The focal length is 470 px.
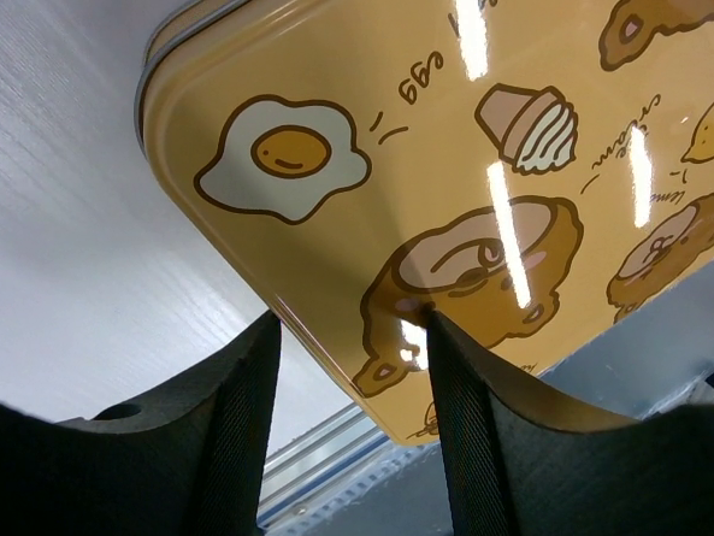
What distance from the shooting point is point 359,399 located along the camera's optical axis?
16.2 cm

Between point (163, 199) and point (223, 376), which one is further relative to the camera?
point (163, 199)

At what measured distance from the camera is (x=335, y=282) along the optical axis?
12.8 cm

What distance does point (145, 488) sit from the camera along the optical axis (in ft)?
0.184

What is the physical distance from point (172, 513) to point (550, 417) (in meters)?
0.054

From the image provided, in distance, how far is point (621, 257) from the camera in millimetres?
164

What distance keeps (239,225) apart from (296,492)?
282 millimetres

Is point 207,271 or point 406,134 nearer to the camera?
point 406,134

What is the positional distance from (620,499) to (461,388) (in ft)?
0.169

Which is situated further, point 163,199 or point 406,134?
point 163,199

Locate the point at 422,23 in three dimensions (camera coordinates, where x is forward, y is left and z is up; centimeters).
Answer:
(9.3, -1.3, 4.9)

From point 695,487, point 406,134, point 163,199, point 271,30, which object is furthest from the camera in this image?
point 163,199

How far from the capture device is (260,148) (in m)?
0.099

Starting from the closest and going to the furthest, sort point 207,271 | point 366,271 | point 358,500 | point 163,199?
1. point 366,271
2. point 163,199
3. point 207,271
4. point 358,500

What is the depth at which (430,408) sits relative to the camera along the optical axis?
180mm

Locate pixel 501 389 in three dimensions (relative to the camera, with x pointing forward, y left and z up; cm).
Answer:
(8.5, -2.6, -2.2)

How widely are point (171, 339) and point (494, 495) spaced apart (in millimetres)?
154

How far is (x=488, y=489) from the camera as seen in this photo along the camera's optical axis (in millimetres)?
76

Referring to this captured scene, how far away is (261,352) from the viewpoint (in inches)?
4.51

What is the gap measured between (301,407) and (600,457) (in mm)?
236

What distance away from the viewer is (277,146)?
10.0cm

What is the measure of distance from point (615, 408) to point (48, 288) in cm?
61.5

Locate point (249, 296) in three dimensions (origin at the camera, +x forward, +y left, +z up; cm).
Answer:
(19.6, 4.4, -1.2)
